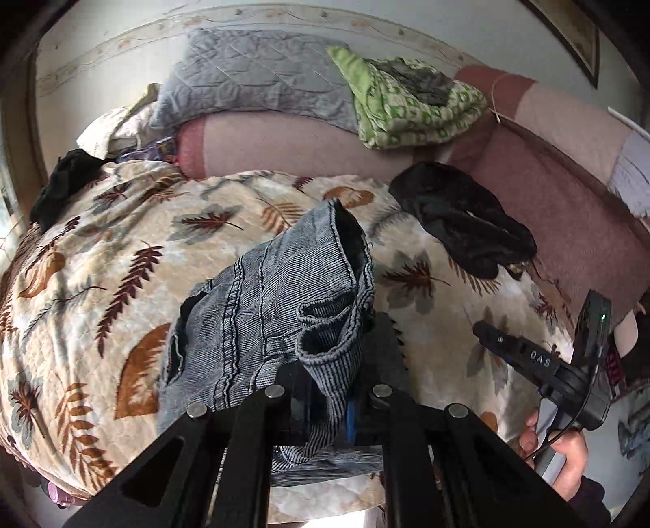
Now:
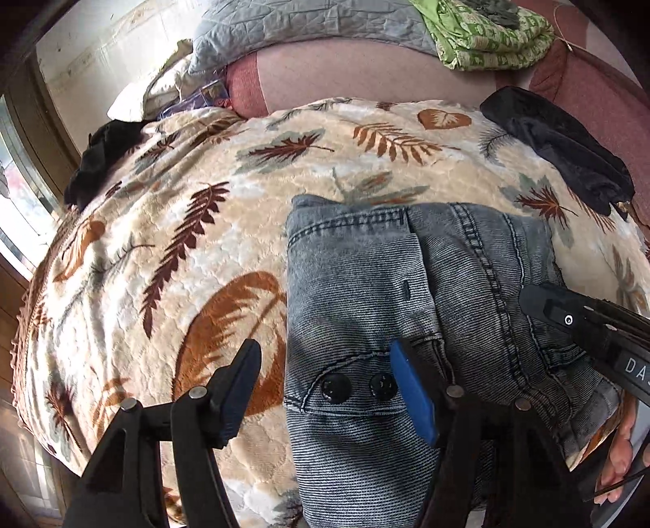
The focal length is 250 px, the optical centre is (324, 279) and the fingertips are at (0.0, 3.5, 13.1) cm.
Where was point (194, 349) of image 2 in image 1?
[132, 368]
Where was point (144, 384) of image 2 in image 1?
[98, 388]
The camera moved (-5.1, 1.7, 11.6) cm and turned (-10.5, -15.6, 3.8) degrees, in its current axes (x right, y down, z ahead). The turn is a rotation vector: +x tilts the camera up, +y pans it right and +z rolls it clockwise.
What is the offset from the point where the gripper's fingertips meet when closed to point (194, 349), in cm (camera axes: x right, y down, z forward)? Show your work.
In image 1: (132, 368)
Lens distortion: too large to triangulate
Estimated depth ≈ 17.5 cm
Right of the camera ≈ -10.3 cm
Down from the camera ≈ 5.6 cm
Offset = (right, down, depth) − fingertips = (-10.3, 5.6, 17.5) − (0.0, 3.5, 13.1) = (-10.3, 2.1, 4.4) cm
Would closing now pinch that exact spot? no
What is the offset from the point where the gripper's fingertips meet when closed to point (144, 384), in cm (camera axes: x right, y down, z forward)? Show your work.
In image 1: (98, 388)
Lens distortion: too large to triangulate
Estimated depth ≈ 15.8 cm
Right of the camera ≈ -15.3 cm
Down from the camera ≈ 8.9 cm
Offset = (right, down, depth) − fingertips = (-15.3, 8.9, 15.8) − (0.0, 3.5, 13.1) = (-15.3, 5.4, 2.7) cm
Would closing now pinch that exact spot? no
